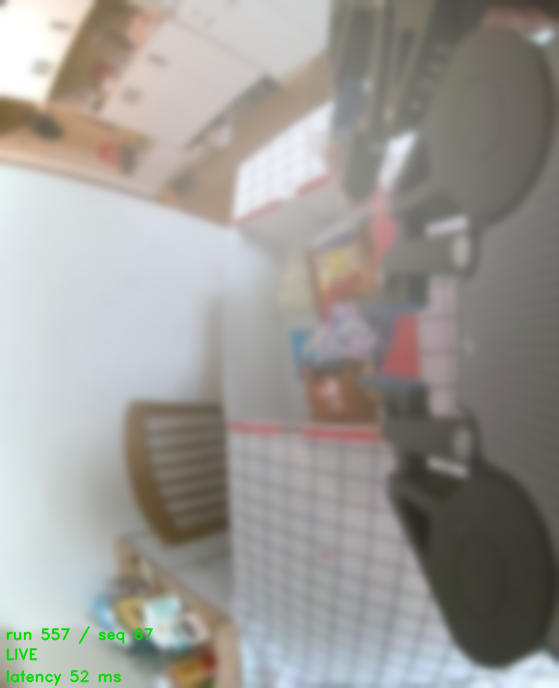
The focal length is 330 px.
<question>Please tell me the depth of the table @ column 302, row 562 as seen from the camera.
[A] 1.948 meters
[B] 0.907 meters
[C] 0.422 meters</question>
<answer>[C]</answer>
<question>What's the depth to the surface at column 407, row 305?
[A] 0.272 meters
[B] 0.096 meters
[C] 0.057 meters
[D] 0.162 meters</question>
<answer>[B]</answer>
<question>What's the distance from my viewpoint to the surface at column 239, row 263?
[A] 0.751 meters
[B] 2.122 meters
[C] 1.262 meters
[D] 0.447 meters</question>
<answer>[D]</answer>
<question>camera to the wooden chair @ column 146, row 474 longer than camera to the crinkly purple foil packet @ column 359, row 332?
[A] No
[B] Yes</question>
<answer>[B]</answer>
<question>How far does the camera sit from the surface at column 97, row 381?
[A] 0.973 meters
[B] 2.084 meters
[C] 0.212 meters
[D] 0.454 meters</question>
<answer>[A]</answer>
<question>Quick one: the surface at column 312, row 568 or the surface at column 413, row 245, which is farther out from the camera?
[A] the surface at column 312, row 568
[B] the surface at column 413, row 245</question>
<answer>[A]</answer>
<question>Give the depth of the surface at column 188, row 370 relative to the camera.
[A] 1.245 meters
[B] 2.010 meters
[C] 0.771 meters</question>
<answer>[A]</answer>
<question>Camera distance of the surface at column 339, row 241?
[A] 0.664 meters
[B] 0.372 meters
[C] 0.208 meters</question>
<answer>[B]</answer>
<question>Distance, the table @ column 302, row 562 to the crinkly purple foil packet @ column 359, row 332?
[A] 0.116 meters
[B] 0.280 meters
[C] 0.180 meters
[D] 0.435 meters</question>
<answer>[D]</answer>
